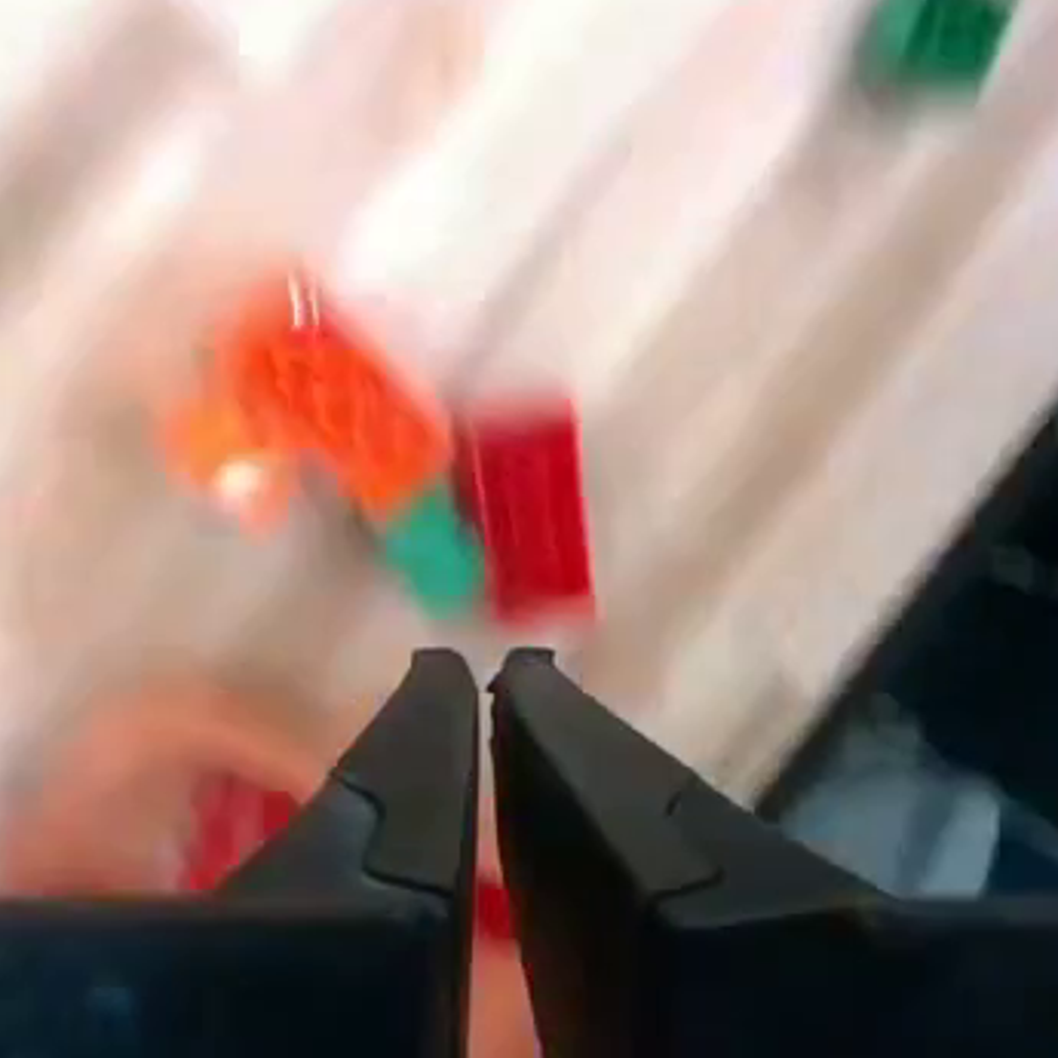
Which is the more compact object in reality, the red block near (519, 476) or the green brick near (430, 544)?
The green brick
I need the orange block near (314, 387) at the red block near (519, 476). Do I move it left or right in the picture?
Right
is the orange block near (314, 387) narrow enough for a gripper opening of 5 centimetres? (Y/N)
Y
how far and which way, in camera directions (left/right, up/down, forward/back), is the orange block near (314, 387) from the green brick near (430, 544)?
3.1 centimetres to the left; 4.2 centimetres up; 1.0 centimetres back
